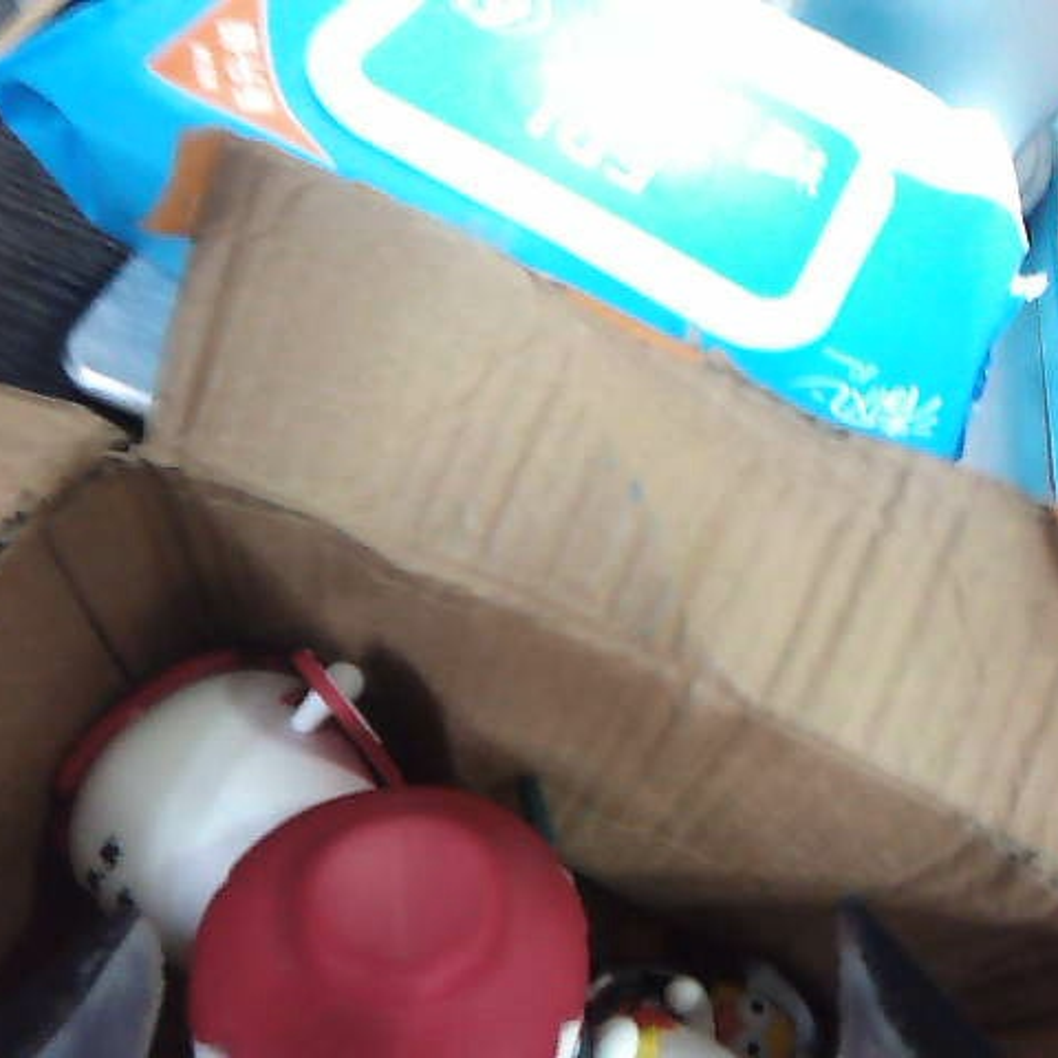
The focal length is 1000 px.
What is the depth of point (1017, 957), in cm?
18.5
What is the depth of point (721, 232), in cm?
19.8
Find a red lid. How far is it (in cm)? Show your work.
Location: (404, 924)
Edge pixels: (203, 922), (585, 922)
Size in the image = 585 − 203 = 382 px
Real size ≈ 6.5 cm
Depth = focal length × real size ÷ size in the image = 1000 × 6.5 ÷ 382 = 17.0 cm
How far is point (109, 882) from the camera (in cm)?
20.3
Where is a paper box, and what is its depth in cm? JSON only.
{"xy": [796, 666], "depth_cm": 17.4}
